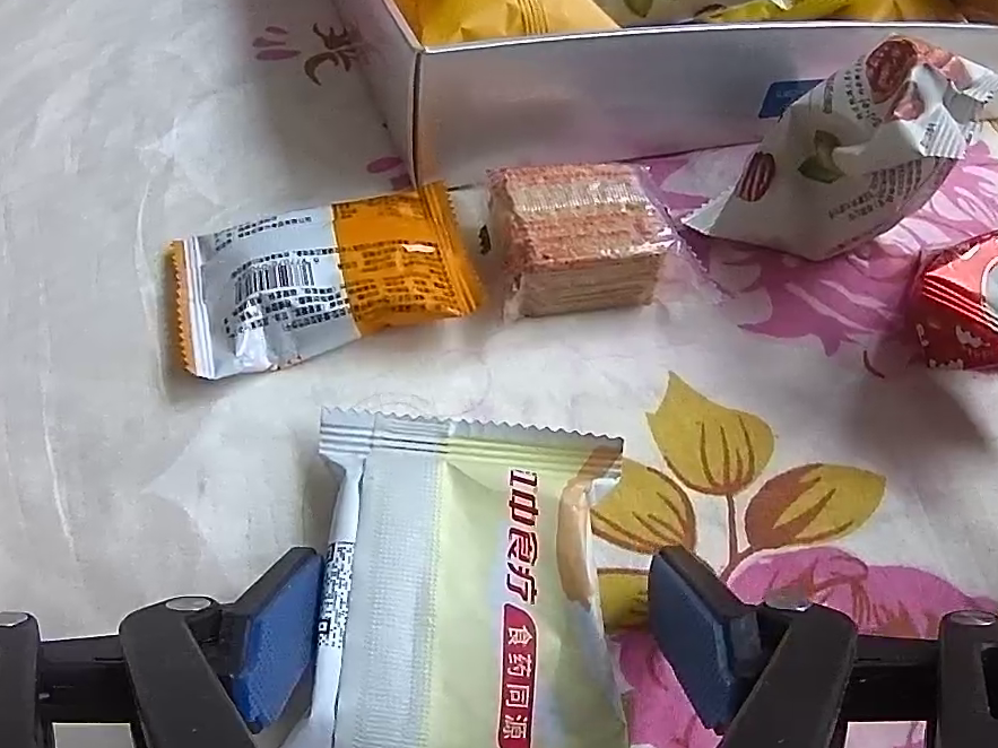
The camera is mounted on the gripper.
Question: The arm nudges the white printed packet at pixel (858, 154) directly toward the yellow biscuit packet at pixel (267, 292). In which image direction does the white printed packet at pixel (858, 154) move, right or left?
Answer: Left.

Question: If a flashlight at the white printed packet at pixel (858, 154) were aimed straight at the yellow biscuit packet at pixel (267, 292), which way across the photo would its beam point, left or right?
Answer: Left.

